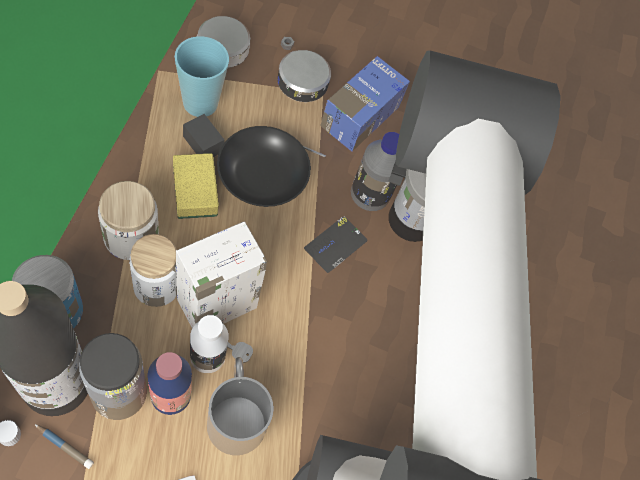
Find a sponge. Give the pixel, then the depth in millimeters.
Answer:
[195, 186], 1151 millimeters

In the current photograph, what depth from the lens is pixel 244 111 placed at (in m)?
1.261

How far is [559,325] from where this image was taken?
1.182m

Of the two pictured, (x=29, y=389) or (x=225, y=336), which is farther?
(x=225, y=336)

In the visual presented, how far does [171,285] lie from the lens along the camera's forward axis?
1048 mm

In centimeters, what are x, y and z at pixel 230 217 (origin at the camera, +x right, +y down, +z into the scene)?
(-13.4, -3.4, 117.5)

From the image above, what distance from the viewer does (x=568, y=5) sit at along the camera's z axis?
147.6 cm

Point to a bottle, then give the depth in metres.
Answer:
(170, 383), 0.937 metres

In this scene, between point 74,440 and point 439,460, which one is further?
point 74,440

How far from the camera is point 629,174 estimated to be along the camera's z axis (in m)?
1.326

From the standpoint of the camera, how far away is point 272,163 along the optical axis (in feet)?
4.011

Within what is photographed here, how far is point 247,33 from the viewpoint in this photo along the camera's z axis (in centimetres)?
128.6

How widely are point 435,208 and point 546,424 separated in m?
0.652

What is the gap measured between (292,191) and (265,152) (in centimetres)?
8.4

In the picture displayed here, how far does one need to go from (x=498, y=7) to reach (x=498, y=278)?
3.448 ft

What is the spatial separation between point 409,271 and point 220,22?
512mm

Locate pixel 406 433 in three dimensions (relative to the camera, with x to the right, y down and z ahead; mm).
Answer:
(118, 264, 1075)

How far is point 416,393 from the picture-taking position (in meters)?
0.503

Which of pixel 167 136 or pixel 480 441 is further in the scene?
pixel 167 136
